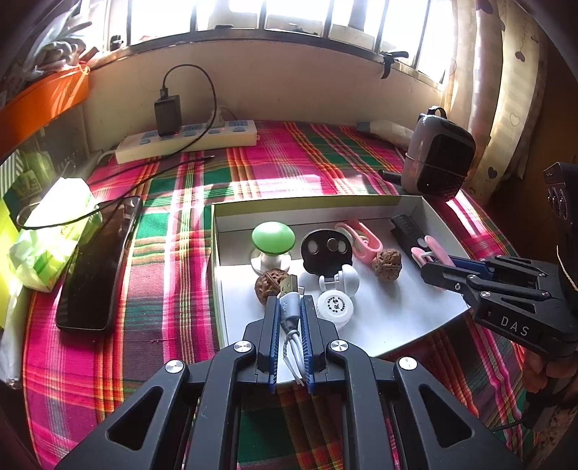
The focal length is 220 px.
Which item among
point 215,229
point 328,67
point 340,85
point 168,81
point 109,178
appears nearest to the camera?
point 215,229

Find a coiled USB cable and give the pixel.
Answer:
(290, 310)

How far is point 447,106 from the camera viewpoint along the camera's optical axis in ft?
1.236

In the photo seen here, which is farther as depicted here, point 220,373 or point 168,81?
point 168,81

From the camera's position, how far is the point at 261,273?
0.177m

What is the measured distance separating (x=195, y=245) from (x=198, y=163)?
164 millimetres

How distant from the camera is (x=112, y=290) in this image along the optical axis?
0.450 ft

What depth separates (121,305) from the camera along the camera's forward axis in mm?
142

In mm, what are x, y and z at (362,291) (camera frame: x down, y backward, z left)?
(39, -180, -62)

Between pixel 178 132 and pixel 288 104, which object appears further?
pixel 288 104

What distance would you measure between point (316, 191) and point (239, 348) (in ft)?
0.741

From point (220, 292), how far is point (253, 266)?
0.134 feet

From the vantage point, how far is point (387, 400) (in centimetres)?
6.1

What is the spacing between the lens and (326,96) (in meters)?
0.424

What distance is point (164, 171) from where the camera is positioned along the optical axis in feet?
0.895

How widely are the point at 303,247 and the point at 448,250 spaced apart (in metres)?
0.170

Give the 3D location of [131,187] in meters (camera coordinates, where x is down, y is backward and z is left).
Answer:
(-0.079, -0.242, 0.215)

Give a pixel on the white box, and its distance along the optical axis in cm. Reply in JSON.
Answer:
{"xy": [397, 325], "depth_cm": 16.1}

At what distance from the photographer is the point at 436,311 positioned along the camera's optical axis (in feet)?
0.562
